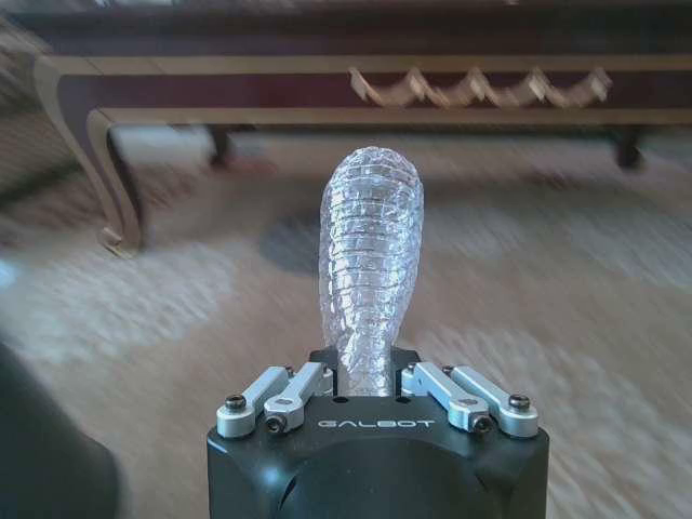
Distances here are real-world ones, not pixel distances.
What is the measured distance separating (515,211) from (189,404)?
3.284 ft

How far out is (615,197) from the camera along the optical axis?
1.30 meters

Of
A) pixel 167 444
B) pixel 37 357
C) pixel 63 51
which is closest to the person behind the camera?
pixel 167 444

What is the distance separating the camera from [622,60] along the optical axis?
0.74 metres

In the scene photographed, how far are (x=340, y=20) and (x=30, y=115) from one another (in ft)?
3.73

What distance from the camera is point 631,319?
29.91 inches

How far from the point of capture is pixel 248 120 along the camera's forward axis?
32.73 inches

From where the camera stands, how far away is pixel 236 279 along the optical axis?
2.953 feet

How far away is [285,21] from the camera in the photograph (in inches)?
28.39

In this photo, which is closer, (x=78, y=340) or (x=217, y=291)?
(x=78, y=340)

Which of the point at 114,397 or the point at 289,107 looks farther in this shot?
the point at 289,107

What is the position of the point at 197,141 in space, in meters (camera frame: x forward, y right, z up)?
(1.983, -0.672, 0.571)

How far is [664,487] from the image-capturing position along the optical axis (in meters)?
0.48

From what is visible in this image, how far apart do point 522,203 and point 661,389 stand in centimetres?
74.4

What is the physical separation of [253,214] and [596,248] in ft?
2.92

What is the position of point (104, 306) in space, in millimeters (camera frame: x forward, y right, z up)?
(815, -458, -86)

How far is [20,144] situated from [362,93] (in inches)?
44.28

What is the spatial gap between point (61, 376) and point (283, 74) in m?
0.64

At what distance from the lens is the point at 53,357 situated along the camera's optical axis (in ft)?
2.27

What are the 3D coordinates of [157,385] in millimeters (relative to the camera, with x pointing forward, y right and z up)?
(635, -276, -186)

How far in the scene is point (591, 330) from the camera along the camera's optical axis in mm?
733

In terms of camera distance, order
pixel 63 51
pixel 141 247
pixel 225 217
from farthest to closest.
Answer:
pixel 225 217 → pixel 141 247 → pixel 63 51

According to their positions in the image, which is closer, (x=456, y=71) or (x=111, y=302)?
(x=456, y=71)
